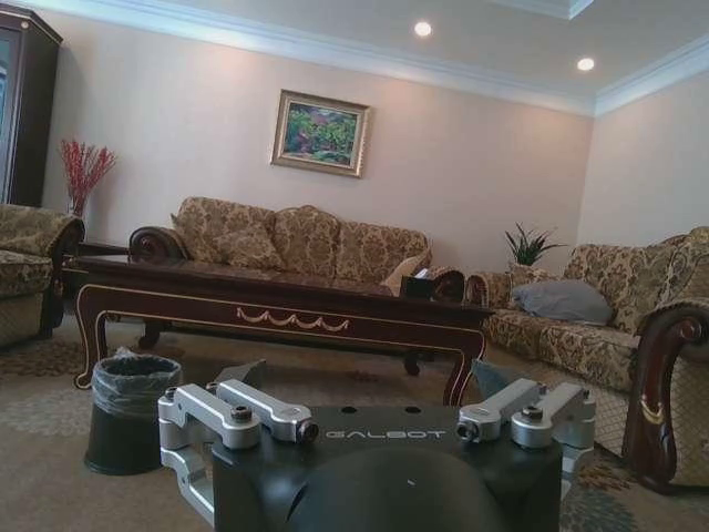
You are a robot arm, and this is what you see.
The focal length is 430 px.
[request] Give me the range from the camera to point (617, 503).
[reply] That's 1.321 metres.
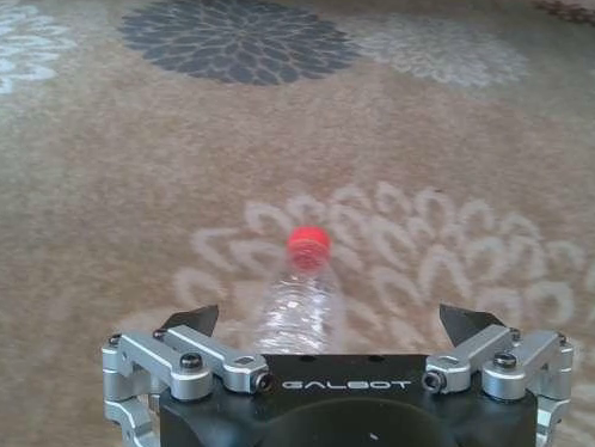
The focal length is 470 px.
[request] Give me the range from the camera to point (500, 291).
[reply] That's 0.381 metres.
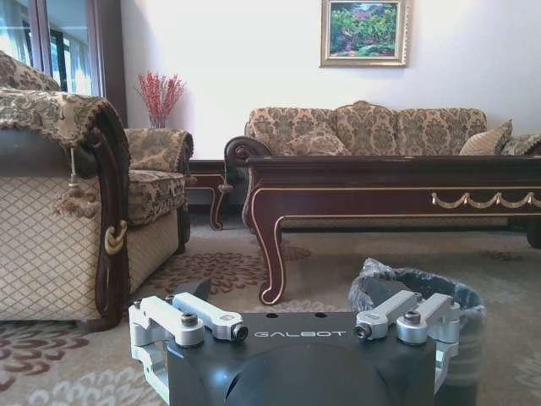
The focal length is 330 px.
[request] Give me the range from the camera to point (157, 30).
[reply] That's 2.978 metres.
